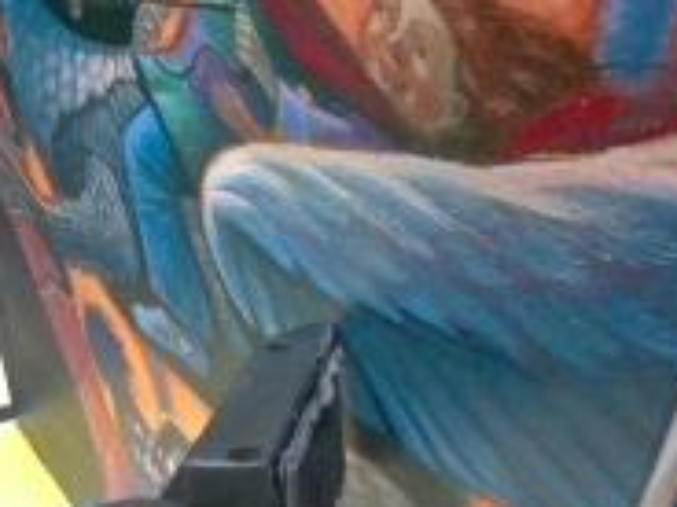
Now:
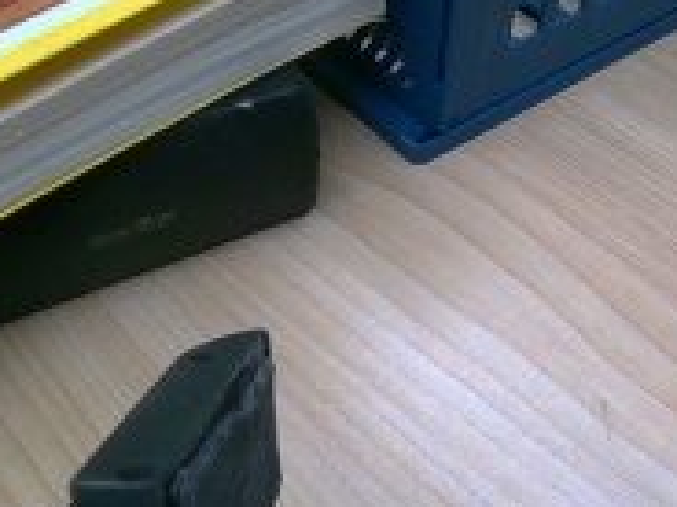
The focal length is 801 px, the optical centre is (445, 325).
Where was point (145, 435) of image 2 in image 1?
on the gripper
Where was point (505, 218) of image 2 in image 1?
out of view
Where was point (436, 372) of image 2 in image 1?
out of view
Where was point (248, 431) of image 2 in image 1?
on the gripper
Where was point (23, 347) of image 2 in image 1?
out of view
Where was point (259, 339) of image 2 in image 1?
on the gripper
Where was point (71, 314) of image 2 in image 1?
out of view
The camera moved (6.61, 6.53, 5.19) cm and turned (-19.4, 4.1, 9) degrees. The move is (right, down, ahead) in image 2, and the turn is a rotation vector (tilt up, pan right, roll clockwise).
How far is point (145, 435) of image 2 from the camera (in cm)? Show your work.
Same point in image 1: it moves with the camera, so can't triangulate
Estimated depth ≈ 7.3 cm
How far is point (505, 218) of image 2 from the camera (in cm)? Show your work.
Same point in image 1: out of view, so can't triangulate
Estimated depth ≈ 20.6 cm
